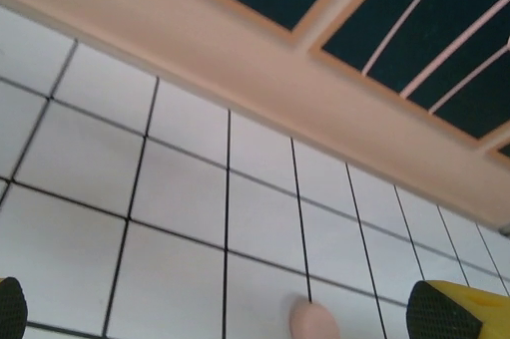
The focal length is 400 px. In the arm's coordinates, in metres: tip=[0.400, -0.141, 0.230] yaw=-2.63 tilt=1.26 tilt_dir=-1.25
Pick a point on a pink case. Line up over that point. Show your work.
Pink case: pixel (314, 330)
Where the gripper would land: below the image
Gap right in the image ≈ 0.219 m
Gap up in the image ≈ 0.085 m
Image right, in the arm's axes = (cos(yaw), sin(yaw)) = (cos(-2.63), sin(-2.63)) = (-0.872, -0.490)
Image up, in the arm's axes = (-sin(yaw), cos(yaw)) = (0.490, -0.872)
Move = gap right × image right + gap up × image up = 0.219 × (-0.872, -0.490) + 0.085 × (0.490, -0.872) = (-0.149, -0.181) m
Goal = tip + move = (0.400, -0.141) + (-0.149, -0.181) = (0.251, -0.322) m
Distance to move = √((-0.149)² + (-0.181)²) = 0.234 m
Already lined up (within 0.02 m)? 0.234 ≥ 0.02, so no
